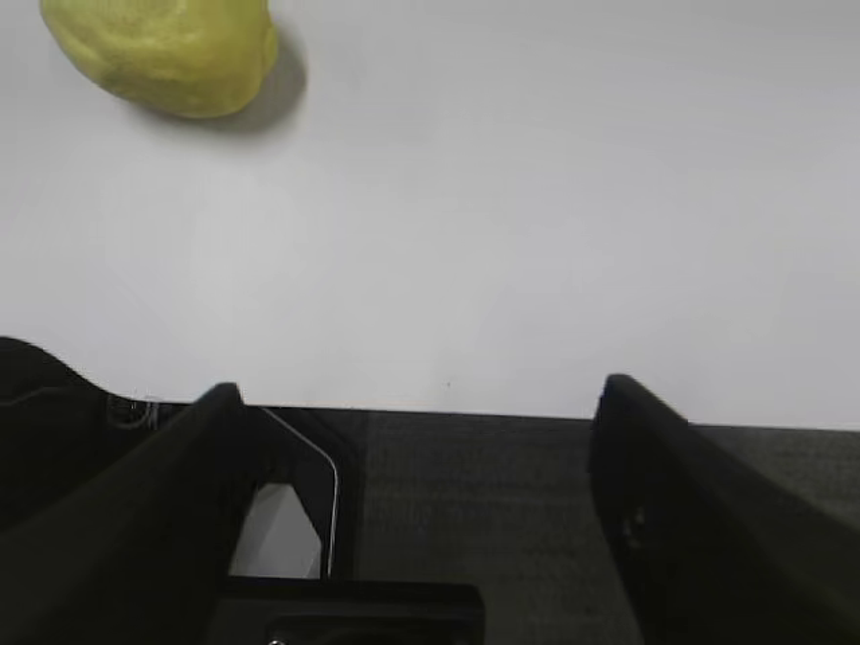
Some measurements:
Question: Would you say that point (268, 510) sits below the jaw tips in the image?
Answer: Yes

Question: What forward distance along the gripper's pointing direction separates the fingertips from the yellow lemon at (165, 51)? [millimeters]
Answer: 172 mm

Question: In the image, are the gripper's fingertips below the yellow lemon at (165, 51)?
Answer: Yes

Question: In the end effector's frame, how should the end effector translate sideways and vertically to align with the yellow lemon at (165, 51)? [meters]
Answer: Left 0.096 m, up 0.054 m

